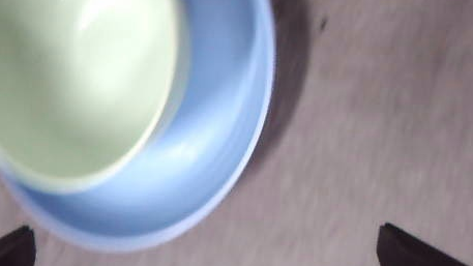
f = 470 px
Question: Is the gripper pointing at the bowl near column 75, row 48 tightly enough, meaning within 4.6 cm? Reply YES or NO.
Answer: NO.

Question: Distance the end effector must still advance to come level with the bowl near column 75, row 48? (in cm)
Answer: 19.3

